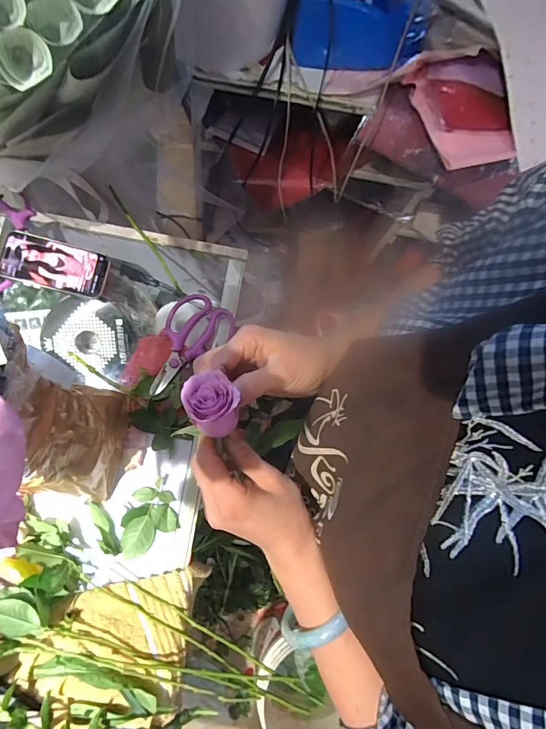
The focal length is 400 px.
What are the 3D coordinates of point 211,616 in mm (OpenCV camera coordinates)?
(-192, 763, 1097)

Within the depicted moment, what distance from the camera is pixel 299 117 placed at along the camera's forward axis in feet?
2.892

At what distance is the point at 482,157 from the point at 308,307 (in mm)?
611

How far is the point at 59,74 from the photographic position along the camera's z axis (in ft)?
1.192

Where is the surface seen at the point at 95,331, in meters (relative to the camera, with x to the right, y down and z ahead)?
(-0.286, -0.044, 0.600)

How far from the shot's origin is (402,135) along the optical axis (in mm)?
799

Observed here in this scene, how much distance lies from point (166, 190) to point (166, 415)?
1266 mm

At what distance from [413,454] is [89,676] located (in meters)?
0.466

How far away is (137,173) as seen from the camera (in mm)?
660

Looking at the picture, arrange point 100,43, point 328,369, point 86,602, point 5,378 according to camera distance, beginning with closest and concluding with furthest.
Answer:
point 5,378, point 328,369, point 100,43, point 86,602

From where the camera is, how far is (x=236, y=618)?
1.129m

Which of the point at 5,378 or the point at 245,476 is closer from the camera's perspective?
the point at 5,378

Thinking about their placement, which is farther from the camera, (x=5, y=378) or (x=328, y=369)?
(x=328, y=369)

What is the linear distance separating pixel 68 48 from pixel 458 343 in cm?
42.0

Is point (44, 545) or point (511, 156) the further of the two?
point (511, 156)

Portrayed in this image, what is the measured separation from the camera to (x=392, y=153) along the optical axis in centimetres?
81.6

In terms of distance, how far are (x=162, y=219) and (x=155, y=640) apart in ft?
3.549

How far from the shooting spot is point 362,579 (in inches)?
9.31

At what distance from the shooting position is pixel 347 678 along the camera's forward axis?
0.290m

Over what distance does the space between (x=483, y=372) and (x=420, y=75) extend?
76.3cm

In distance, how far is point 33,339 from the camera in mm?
599

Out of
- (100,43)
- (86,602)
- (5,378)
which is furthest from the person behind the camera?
(86,602)

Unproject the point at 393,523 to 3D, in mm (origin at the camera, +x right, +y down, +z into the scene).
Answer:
(65, 95, 233)
